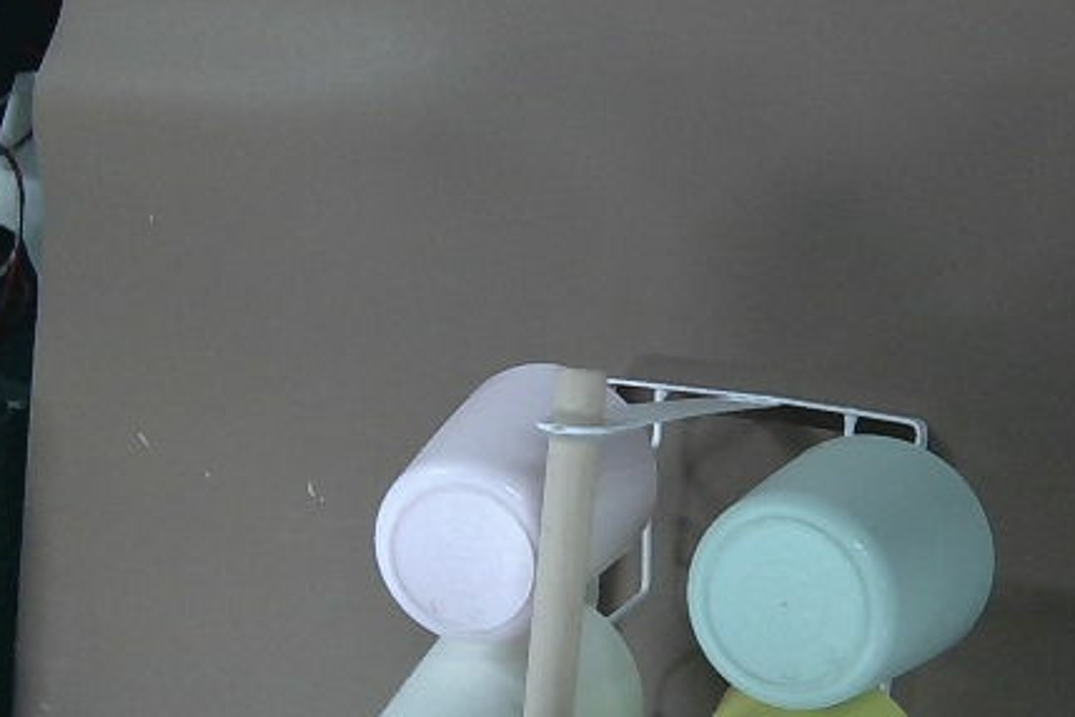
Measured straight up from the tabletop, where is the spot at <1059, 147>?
It's 0.0 inches up.
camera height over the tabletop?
It's 17.4 inches up.
